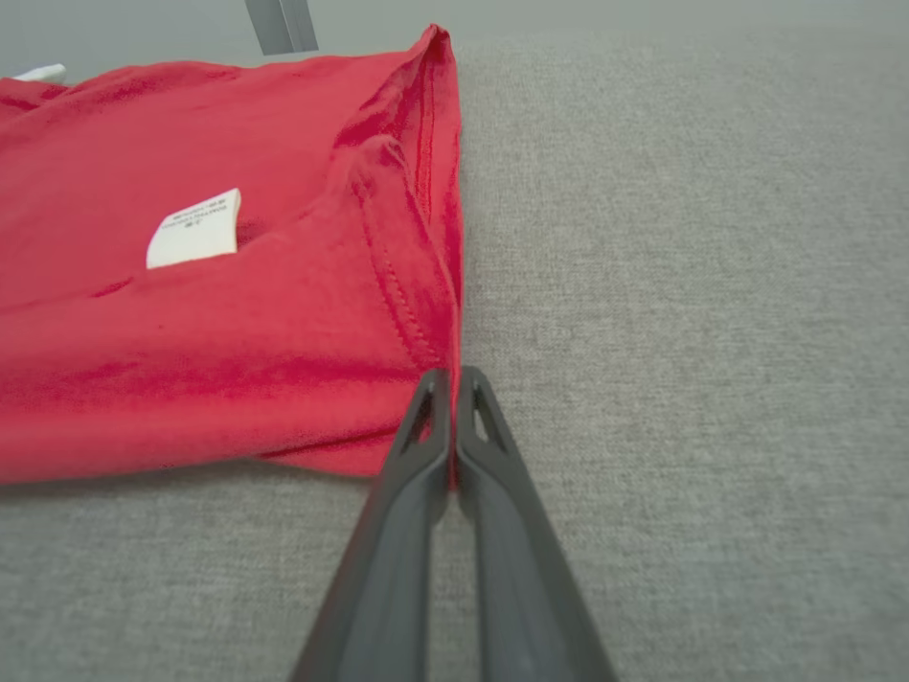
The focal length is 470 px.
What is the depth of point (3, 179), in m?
0.198
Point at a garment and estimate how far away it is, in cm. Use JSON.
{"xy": [33, 362], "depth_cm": 12.0}
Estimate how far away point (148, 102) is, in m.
0.237
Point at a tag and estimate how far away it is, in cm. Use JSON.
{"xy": [193, 236], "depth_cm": 14.4}
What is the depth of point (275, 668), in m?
0.095
